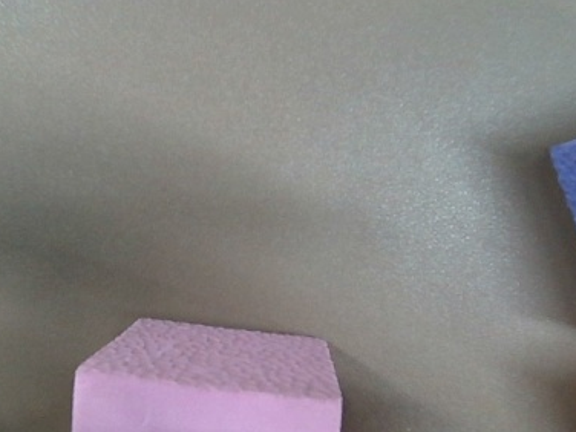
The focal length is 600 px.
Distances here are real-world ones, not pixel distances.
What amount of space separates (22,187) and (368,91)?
0.365 feet

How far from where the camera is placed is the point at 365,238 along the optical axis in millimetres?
182

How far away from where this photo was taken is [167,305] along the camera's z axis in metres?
0.18

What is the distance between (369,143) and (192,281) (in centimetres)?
6.9

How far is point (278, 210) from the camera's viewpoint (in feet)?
0.60

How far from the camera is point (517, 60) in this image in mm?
181

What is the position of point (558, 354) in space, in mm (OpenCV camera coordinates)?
(82, 42, 184)

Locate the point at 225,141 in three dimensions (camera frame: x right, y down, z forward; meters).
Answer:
(-0.019, -0.023, 0.182)

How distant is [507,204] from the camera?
183mm

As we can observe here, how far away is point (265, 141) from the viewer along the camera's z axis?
182 mm

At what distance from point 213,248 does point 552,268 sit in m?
0.10

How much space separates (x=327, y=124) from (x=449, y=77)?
0.04m

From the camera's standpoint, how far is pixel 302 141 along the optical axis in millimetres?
182

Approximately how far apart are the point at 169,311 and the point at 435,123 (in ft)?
0.33

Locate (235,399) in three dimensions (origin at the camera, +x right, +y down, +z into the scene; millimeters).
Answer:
(-11, 37, 119)

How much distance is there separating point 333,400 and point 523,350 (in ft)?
0.29

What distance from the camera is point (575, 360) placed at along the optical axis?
18.4 cm

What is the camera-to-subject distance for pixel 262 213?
0.597ft
